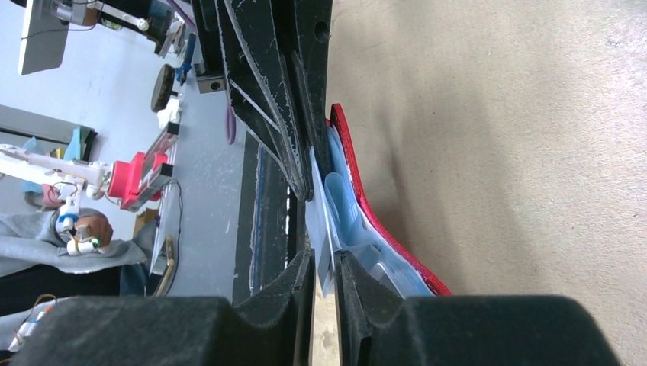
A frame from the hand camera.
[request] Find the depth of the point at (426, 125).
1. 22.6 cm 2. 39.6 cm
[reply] 1.
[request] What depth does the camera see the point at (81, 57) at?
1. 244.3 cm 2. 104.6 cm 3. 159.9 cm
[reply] 1.
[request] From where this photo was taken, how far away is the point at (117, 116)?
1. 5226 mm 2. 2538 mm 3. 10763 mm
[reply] 2.
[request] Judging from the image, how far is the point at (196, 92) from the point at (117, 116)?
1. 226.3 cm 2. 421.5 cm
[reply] 1.
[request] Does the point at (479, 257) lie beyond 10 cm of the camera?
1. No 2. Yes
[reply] 2.
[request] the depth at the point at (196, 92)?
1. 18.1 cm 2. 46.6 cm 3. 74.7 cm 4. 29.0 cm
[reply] 3.
